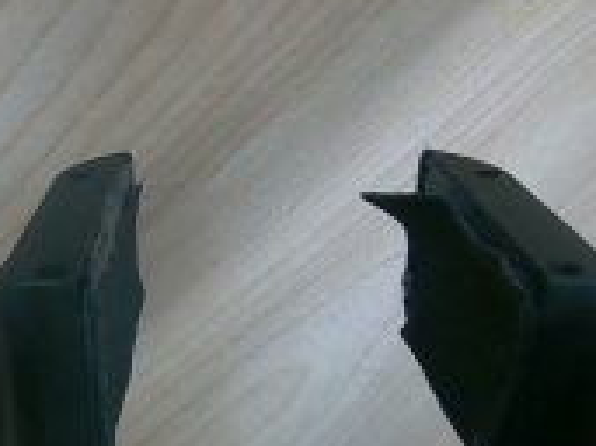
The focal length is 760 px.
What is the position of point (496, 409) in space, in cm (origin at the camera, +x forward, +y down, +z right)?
(8.8, 2.1, 2.2)

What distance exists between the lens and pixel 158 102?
17.2 cm

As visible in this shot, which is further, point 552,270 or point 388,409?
point 388,409

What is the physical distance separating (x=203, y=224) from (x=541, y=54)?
9.5cm

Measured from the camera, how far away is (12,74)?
0.164 m

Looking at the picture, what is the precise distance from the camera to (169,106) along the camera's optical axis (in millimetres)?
172

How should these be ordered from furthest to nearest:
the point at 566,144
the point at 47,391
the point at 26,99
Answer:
the point at 566,144 > the point at 26,99 > the point at 47,391

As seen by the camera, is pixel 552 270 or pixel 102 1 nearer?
pixel 552 270

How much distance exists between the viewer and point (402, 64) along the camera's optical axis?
0.612ft

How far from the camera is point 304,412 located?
177mm

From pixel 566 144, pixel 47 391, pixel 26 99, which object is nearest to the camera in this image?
pixel 47 391

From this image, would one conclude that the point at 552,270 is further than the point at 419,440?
No

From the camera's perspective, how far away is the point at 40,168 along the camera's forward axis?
16.5cm

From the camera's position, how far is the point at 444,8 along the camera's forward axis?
7.47 inches

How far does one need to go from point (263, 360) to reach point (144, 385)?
0.028m

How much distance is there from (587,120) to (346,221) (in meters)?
0.068

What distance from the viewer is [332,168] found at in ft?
0.595

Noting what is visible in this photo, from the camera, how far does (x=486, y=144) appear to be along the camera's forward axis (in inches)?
7.52

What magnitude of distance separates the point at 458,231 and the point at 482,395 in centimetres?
2.0

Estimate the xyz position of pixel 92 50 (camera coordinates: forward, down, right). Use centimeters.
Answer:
(16.9, -3.9, -4.7)

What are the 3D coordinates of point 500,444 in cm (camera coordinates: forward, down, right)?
(8.9, 2.5, 2.3)

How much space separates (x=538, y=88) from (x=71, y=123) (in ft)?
0.375

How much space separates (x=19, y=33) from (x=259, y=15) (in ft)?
0.181
